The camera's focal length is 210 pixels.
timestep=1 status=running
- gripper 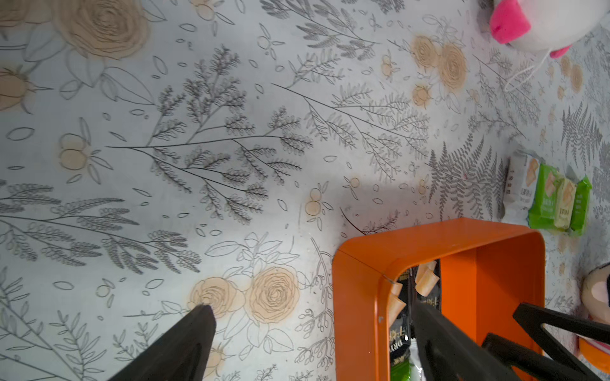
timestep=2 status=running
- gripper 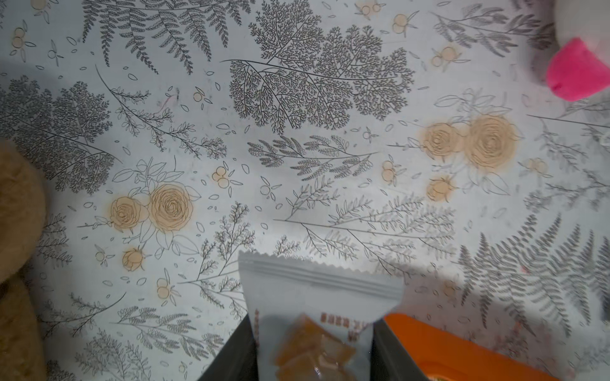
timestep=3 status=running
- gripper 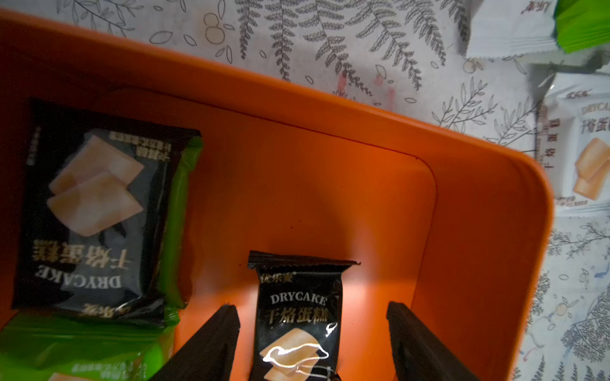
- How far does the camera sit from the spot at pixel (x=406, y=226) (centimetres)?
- The photo places the spot at pixel (x=406, y=226) at a depth of 12.5 centimeters.
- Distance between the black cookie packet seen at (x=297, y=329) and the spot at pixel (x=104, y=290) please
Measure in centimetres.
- In the real scene, the black cookie packet seen at (x=297, y=329) and the spot at pixel (x=104, y=290) are separated by 8.0 centimeters, point to point.
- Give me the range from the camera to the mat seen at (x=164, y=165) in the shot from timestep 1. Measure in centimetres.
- The mat seen at (x=164, y=165) in the shot from timestep 1 appears at a camera distance of 12.6 centimeters.
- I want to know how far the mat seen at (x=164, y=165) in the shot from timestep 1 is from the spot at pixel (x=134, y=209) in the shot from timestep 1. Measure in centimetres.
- The distance of the mat seen at (x=164, y=165) in the shot from timestep 1 from the spot at pixel (x=134, y=209) in the shot from timestep 1 is about 2.9 centimeters.
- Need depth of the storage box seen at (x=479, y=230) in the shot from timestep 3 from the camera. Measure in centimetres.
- The camera sees the storage box seen at (x=479, y=230) in the shot from timestep 3 at a depth of 9.3 centimeters.
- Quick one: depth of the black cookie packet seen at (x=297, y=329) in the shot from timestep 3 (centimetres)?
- From the lens, the black cookie packet seen at (x=297, y=329) in the shot from timestep 3 is about 10.6 centimeters away.
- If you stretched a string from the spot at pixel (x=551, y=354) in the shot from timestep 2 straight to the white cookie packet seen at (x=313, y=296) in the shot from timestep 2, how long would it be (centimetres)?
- The distance separating the spot at pixel (x=551, y=354) in the shot from timestep 2 and the white cookie packet seen at (x=313, y=296) in the shot from timestep 2 is roughly 26.1 centimeters.
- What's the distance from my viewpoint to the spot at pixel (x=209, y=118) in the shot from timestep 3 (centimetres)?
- The photo places the spot at pixel (x=209, y=118) in the shot from timestep 3 at a depth of 10.6 centimeters.
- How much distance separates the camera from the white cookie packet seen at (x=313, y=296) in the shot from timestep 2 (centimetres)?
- The distance from the camera to the white cookie packet seen at (x=313, y=296) in the shot from timestep 2 is 7.0 centimeters.
